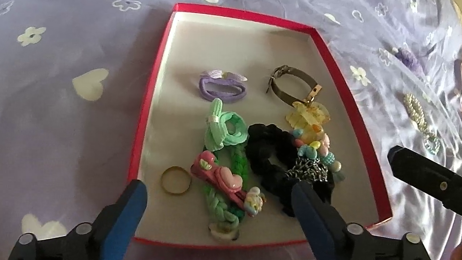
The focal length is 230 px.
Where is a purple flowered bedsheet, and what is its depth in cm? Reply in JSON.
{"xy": [44, 71], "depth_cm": 18.1}
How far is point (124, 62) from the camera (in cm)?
21.1
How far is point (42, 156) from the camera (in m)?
0.14
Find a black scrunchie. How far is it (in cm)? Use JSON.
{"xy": [269, 140], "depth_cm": 18.0}
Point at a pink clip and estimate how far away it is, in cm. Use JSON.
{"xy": [204, 168], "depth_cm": 14.6}
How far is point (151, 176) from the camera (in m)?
0.16
